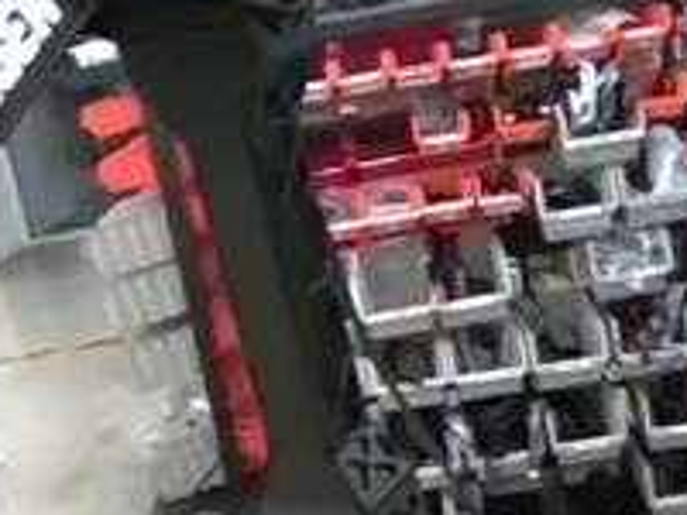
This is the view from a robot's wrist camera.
Q: please estimate depth for the surface at x=578, y=125
A rough figure will do.
A: 2.0 m
Q: For this image, determine the depth of the surface at x=63, y=396. A rough figure will do.
A: 4.0 m
Q: Of the two, the surface at x=458, y=145 and the surface at x=183, y=424, which is closest to the camera?
A: the surface at x=458, y=145
Q: distance the surface at x=578, y=125 and the surface at x=224, y=441
A rough figure will do.
A: 1.1 m
Q: From where this photo was taken, how far away is the surface at x=224, y=441? A rough figure will do.
A: 2.6 m
Q: 1 m — is the surface at x=331, y=101 closer than that to the camera? Yes or no?
A: no
Q: What's the distance to the surface at x=39, y=56 from the camera position? A rough figure will do.
A: 0.4 m
